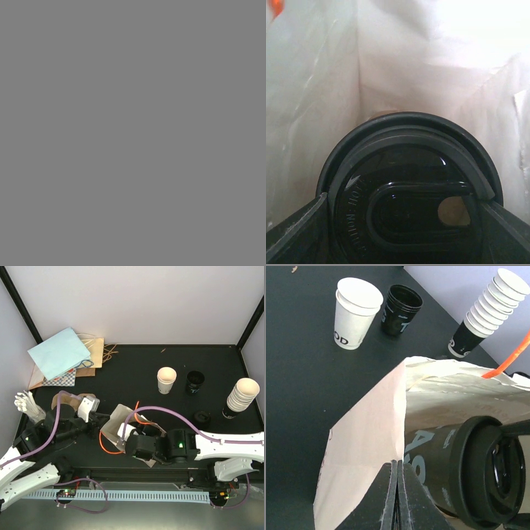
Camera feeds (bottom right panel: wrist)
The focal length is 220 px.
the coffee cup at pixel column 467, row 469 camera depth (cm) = 15
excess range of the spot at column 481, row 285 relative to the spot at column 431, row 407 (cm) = 49
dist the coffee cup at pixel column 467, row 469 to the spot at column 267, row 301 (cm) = 53
